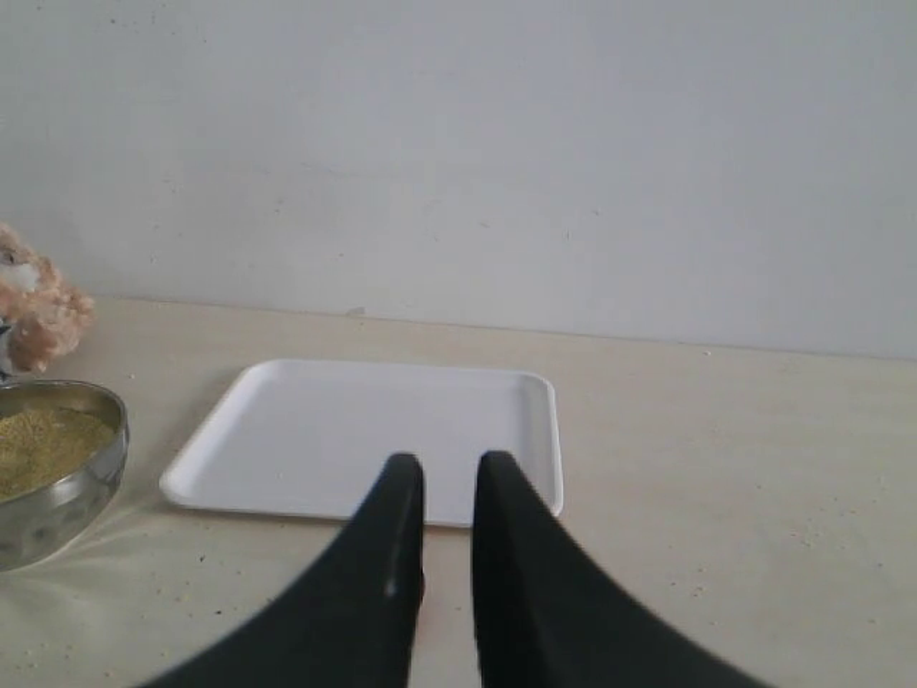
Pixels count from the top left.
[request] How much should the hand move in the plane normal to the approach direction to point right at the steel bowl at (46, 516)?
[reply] 0.210 m left / 0.156 m down
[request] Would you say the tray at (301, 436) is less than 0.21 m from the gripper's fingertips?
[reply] nope
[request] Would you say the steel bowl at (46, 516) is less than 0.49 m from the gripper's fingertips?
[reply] yep
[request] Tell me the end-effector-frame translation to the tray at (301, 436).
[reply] 0.110 m left / 0.195 m down / 0.360 m forward
